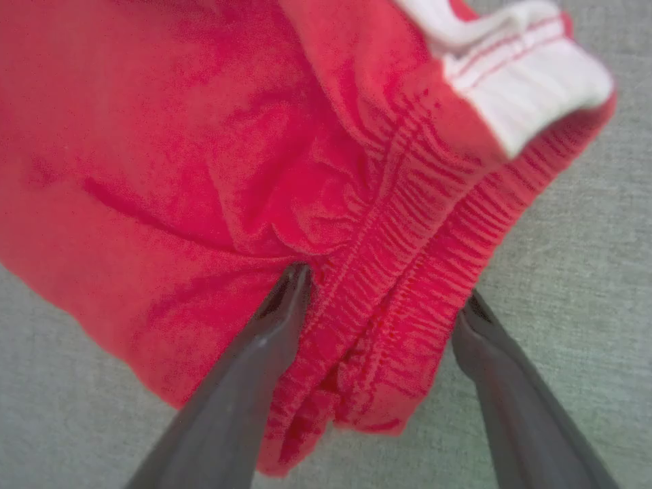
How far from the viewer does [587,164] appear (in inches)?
3.24

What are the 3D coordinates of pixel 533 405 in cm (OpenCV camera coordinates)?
(4.0, 3.1, 6.0)

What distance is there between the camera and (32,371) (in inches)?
5.62

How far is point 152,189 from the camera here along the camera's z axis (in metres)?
0.117

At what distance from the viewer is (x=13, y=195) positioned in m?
0.132

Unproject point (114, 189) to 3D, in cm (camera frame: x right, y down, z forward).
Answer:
(-7.2, -1.9, 12.2)

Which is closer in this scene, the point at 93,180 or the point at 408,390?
the point at 408,390

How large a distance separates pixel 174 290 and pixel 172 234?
18 mm

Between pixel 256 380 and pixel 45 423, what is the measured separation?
0.125 metres

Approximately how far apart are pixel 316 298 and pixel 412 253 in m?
0.031

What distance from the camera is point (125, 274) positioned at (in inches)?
4.71

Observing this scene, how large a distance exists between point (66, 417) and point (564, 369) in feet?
0.571

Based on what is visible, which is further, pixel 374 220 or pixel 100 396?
pixel 100 396

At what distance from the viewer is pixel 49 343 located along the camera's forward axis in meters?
0.139

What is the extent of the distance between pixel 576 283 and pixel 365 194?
61mm

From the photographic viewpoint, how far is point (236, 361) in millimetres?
73

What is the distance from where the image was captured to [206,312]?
0.369 feet

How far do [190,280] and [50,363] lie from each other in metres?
0.077

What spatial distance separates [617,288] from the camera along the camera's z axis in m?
0.079

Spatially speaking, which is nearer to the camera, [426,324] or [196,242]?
[426,324]

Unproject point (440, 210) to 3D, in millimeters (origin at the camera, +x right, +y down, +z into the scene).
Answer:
(28, -8, 78)
